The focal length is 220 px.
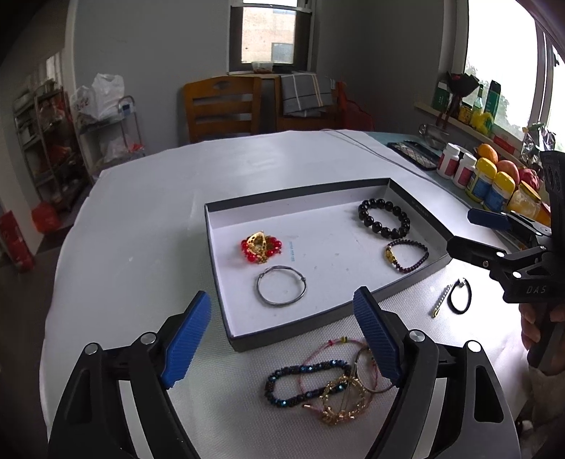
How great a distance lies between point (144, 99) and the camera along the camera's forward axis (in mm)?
859

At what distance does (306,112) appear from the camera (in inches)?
43.65

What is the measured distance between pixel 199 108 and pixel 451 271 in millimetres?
1243

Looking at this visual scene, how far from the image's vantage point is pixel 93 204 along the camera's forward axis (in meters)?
0.32

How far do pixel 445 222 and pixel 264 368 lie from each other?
0.38m

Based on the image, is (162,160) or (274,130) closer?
(162,160)

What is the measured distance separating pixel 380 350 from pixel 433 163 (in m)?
0.64

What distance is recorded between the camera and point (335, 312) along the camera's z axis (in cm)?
16.9

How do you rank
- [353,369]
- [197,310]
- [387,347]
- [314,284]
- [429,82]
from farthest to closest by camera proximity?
1. [429,82]
2. [314,284]
3. [353,369]
4. [197,310]
5. [387,347]

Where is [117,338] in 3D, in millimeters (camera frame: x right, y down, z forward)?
(-168, 110, 158)

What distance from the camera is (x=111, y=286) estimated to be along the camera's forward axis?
0.20 metres

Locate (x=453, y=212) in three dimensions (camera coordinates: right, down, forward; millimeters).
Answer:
(349, -38, 353)

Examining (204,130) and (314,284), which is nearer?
(314,284)

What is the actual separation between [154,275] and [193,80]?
1.17 m

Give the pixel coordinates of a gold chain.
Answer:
(340,400)

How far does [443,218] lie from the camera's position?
0.33m

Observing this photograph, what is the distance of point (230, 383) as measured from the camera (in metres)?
0.15

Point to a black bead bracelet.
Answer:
(384, 217)

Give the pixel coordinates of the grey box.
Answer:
(232, 336)

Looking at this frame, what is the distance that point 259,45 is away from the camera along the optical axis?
991mm

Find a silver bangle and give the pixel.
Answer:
[282, 291]
